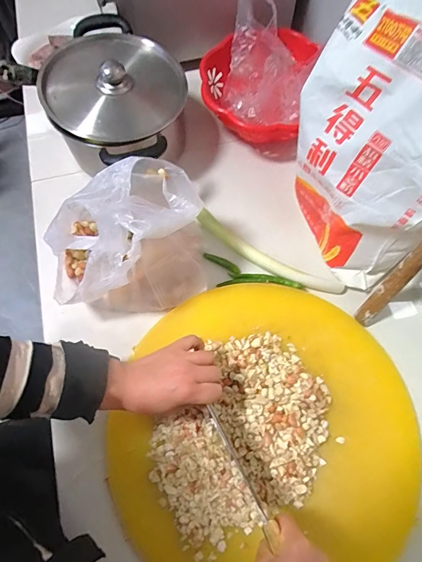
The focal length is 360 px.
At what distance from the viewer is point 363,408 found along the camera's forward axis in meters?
0.502

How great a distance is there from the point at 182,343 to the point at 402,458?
1.069ft

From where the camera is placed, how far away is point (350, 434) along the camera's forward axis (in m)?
0.494

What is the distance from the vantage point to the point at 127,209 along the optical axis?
0.418 metres

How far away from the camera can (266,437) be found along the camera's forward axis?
18.86 inches

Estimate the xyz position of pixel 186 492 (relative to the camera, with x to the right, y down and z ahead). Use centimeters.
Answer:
(-3.1, 27.5, 46.4)

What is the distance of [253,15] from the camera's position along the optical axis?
66.0 centimetres

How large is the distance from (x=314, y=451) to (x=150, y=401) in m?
0.245

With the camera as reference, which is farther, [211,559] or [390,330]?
[390,330]

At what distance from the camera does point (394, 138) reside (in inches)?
16.33

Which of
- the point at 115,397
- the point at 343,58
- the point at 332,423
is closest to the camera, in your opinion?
the point at 115,397

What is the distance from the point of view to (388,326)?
0.569 meters

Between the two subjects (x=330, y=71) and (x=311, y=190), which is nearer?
(x=330, y=71)

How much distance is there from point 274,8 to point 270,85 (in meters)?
0.125

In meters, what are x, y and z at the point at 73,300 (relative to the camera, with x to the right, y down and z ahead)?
(-0.190, 0.028, 0.494)

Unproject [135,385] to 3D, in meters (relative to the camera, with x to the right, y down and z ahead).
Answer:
(-0.085, 0.118, 0.402)

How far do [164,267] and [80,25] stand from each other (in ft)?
1.538

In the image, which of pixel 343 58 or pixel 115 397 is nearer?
pixel 115 397

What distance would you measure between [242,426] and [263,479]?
0.229 feet

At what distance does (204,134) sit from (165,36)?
23.0 centimetres

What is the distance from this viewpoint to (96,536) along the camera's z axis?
46.1 cm

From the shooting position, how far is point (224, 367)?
52.0 centimetres

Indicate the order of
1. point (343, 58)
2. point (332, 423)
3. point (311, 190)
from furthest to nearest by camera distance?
point (311, 190)
point (332, 423)
point (343, 58)
